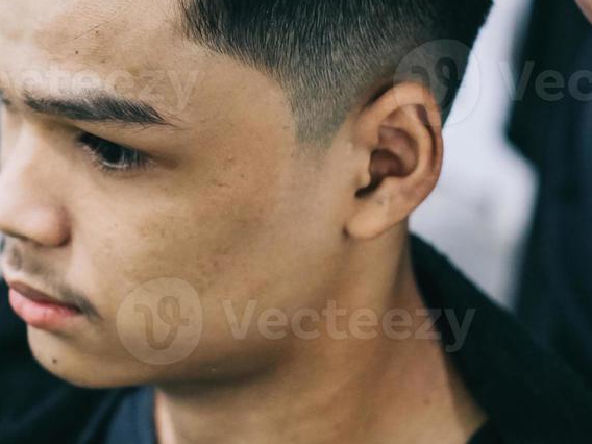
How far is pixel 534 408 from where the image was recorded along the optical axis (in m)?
1.31

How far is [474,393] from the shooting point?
1346mm

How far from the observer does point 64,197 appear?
46.0 inches

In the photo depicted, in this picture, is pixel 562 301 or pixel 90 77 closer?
pixel 90 77

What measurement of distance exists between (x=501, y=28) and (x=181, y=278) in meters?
2.12

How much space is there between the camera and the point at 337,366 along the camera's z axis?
1320mm

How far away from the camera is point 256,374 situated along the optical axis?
130 centimetres

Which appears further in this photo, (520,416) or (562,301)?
(562,301)

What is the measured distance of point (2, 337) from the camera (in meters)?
1.54

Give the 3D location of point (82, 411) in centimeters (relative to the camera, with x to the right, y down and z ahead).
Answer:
(-22, 20, 153)

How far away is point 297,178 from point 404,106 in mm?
107

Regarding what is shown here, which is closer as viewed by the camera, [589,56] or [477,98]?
[589,56]

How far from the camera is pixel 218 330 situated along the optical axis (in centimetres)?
122

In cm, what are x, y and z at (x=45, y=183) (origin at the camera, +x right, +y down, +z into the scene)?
(-20, -3, 116)

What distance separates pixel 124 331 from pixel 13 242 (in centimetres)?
12

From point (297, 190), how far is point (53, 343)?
0.81 ft

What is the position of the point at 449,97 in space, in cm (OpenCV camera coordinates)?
(14, -11, 128)

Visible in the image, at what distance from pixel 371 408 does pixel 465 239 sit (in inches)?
81.7

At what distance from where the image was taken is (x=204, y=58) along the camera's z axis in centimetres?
112

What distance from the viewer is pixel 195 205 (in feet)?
3.83

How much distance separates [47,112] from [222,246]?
0.60ft

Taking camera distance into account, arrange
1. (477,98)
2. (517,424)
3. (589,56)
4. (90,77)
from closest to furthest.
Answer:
(90,77) < (517,424) < (589,56) < (477,98)

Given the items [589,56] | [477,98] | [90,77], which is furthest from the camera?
[477,98]
